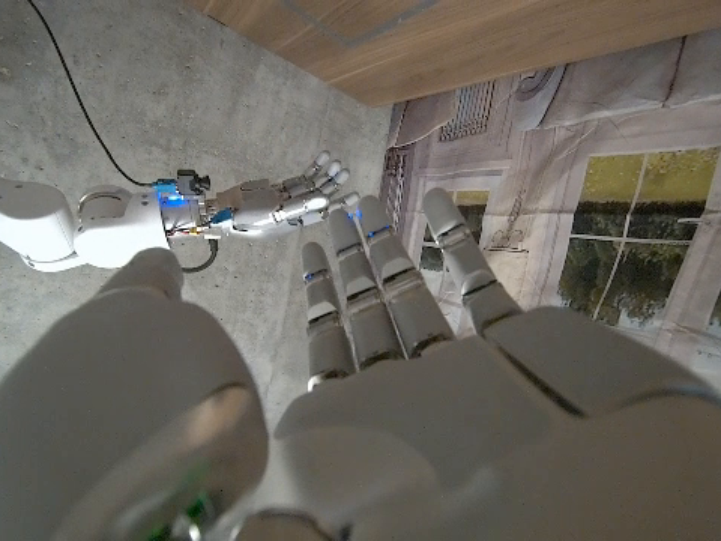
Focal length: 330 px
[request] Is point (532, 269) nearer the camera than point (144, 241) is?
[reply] no
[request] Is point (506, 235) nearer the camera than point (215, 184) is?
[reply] yes
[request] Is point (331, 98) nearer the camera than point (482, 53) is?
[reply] no
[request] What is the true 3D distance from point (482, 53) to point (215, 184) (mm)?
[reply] The distance is about 664 millimeters.
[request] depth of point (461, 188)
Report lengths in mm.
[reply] Roughly 827 millimeters.
